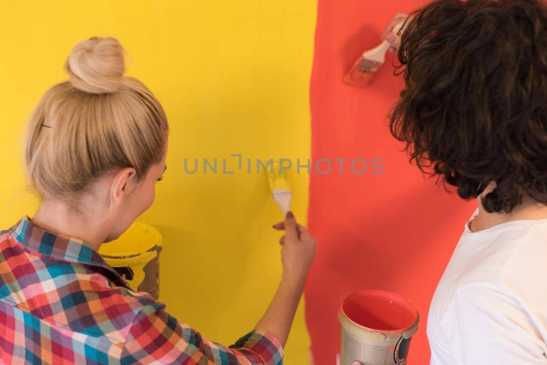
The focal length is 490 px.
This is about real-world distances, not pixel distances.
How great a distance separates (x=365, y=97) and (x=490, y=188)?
48 centimetres

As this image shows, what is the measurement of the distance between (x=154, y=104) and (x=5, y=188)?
1.60 ft

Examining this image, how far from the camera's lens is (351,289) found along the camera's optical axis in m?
1.25

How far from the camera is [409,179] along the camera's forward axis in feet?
3.84

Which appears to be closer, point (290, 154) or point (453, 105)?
point (453, 105)

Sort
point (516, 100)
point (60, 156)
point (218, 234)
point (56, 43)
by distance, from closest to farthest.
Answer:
point (516, 100), point (60, 156), point (56, 43), point (218, 234)

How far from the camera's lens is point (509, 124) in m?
0.58

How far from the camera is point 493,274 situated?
2.03ft

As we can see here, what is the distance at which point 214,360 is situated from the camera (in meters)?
0.74

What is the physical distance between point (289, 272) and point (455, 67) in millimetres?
551

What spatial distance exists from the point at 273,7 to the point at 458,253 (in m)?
0.62

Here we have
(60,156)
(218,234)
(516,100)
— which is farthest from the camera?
(218,234)

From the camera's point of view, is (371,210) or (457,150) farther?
(371,210)

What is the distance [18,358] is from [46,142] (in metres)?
0.30

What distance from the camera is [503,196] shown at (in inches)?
25.6

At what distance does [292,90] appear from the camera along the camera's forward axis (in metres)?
1.08

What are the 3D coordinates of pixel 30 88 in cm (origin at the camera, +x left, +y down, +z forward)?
(49, -19, 98)

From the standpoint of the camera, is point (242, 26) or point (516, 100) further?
point (242, 26)

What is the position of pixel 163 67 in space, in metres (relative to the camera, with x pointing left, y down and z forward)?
(0.23, -0.24, 1.01)

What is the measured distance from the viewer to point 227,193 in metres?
1.12

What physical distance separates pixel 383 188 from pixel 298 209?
21 cm

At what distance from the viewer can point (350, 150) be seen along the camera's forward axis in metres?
1.14

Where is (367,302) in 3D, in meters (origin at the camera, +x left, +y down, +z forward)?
(-0.19, 0.24, 1.00)
